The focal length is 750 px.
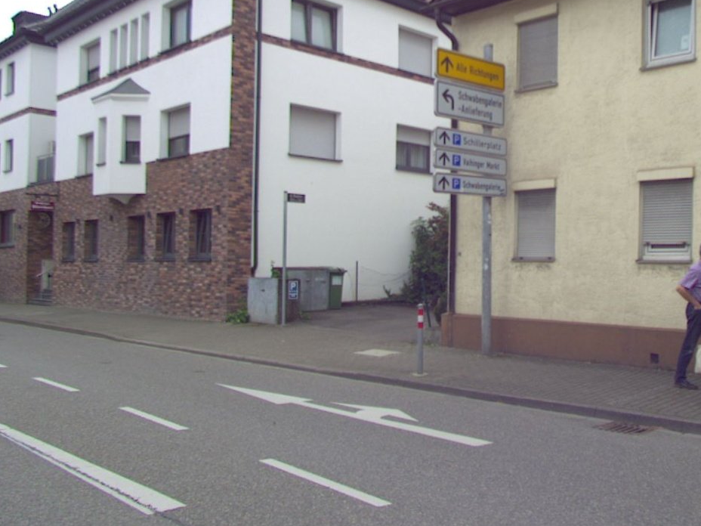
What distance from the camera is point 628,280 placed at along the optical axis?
34.4 feet

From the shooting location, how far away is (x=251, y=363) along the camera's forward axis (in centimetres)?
1214

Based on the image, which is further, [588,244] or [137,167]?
[137,167]

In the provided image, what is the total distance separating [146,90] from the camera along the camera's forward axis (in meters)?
22.4

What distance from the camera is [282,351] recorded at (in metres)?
13.1

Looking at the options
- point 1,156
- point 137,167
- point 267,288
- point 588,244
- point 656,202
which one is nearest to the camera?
point 656,202

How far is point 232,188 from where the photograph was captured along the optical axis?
747 inches

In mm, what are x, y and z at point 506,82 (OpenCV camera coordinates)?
(2591, -2901, 12191)

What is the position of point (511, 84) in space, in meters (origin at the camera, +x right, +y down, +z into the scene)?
(2.67, -2.86, 12.17)

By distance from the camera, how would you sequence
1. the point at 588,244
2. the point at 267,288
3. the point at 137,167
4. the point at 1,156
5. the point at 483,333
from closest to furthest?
the point at 588,244
the point at 483,333
the point at 267,288
the point at 137,167
the point at 1,156

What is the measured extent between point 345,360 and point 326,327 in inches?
172

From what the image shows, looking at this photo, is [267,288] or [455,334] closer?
[455,334]

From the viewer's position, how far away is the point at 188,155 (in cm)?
2051

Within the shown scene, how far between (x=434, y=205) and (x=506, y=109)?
9.45 m

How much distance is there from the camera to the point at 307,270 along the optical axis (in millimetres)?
18831

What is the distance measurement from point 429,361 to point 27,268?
75.8 ft

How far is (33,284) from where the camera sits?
99.1ft

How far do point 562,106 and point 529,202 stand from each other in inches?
62.4

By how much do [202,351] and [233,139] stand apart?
6.44 metres

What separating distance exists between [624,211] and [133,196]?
1616cm

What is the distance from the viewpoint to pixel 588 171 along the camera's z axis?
11070mm

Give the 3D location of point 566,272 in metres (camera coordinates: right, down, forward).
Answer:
(3.34, 0.14, 11.30)
